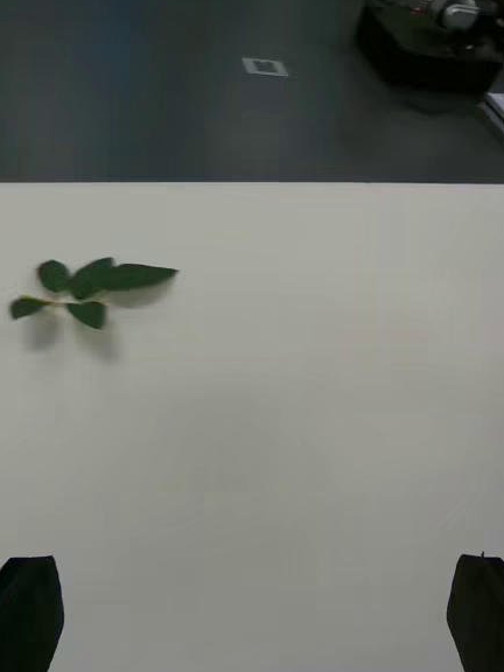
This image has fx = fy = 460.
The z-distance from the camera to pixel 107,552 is 30.7 centimeters.
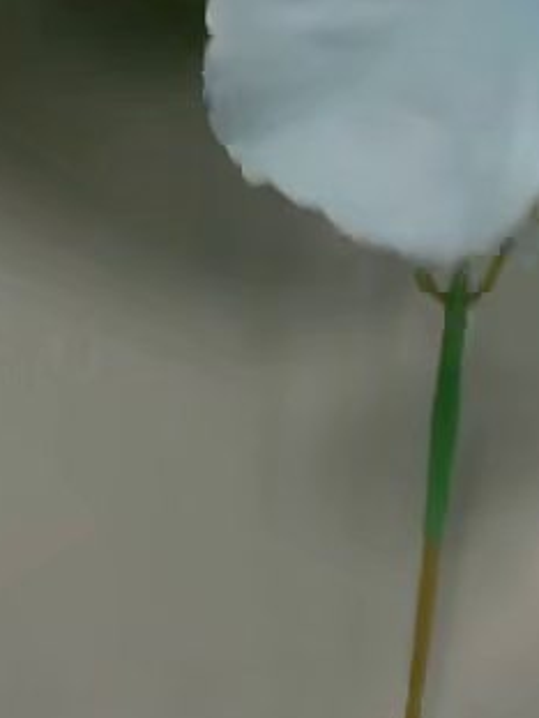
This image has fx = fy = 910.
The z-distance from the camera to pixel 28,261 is 16.0 centimeters.
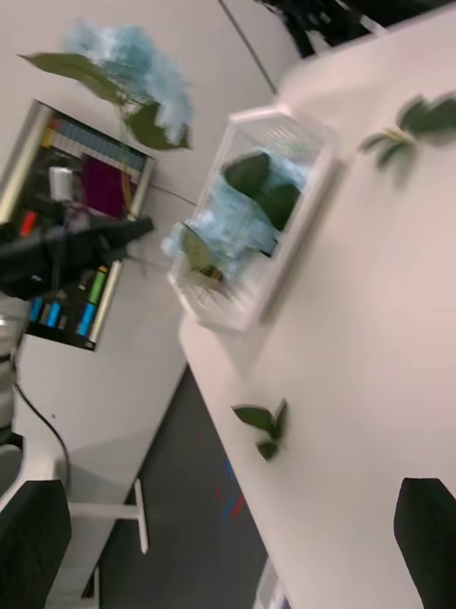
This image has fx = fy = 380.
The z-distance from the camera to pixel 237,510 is 179.8 centimeters.
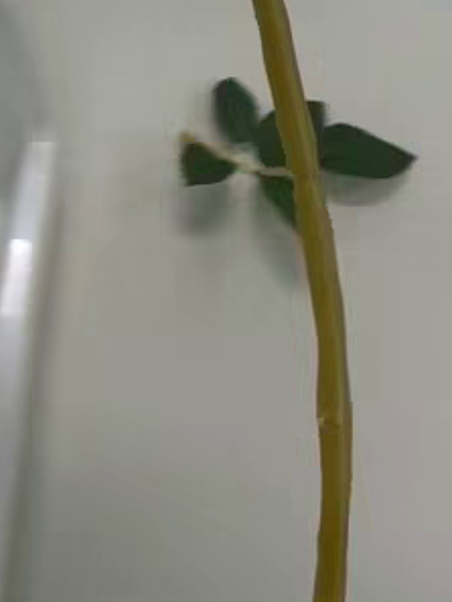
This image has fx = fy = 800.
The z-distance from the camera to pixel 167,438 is 37.1 centimeters.
